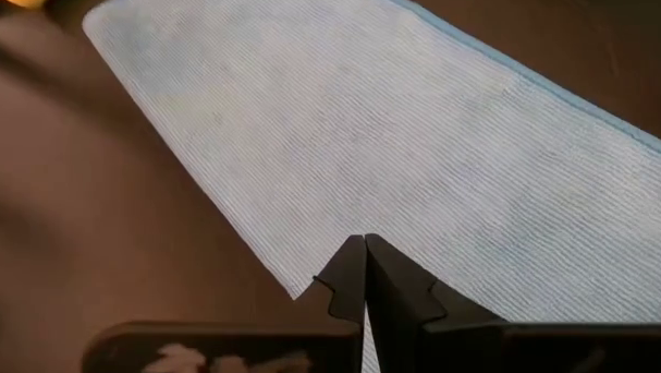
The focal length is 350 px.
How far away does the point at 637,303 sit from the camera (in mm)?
131

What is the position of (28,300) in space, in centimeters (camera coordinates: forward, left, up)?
(24.8, 21.6, -8.1)

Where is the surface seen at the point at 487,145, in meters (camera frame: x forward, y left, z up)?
(0.161, -0.071, 0.019)

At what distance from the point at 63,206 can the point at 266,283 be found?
0.592 ft

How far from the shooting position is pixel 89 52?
284 millimetres

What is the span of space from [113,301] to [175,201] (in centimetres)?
7.5

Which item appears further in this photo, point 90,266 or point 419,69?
point 90,266

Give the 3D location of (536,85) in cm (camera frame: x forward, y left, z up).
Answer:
(16.0, -9.4, 4.6)

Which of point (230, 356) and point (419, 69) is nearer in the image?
point (230, 356)

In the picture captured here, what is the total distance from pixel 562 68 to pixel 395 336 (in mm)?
151

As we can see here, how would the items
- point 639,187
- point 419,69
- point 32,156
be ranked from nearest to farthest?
point 639,187
point 419,69
point 32,156

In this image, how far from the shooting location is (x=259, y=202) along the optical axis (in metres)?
0.20

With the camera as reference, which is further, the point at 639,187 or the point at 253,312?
the point at 253,312

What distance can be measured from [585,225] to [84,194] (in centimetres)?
30.0

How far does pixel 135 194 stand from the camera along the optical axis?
0.23 meters

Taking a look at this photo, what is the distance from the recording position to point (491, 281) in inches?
5.86

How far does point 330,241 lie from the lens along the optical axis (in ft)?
0.58

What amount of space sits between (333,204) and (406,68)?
0.08 m

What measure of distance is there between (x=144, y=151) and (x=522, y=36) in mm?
233

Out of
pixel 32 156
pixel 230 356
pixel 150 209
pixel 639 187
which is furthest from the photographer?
pixel 32 156

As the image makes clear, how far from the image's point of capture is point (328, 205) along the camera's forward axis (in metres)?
0.18

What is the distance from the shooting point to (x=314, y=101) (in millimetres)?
197

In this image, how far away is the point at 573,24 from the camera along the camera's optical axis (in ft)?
0.53
